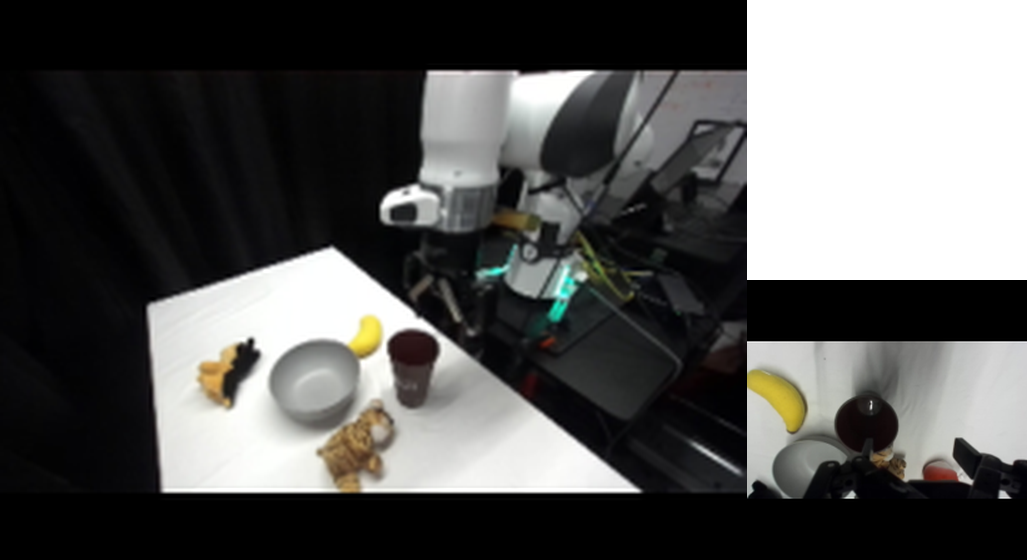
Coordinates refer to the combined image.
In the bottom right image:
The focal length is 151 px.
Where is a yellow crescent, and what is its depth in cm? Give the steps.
Position in the image: (784, 400)
Edge pixels: (771, 403), (793, 383)
Size in the image = √((793 − 771)² + (403 − 383)²) = 30 px
Real size ≈ 5.6 cm
Distance from the camera = focal length × real size ÷ size in the image = 151 × 5.6 ÷ 30 = 28.2 cm
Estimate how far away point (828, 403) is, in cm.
33.4
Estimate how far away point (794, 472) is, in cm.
36.5
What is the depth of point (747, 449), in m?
0.364
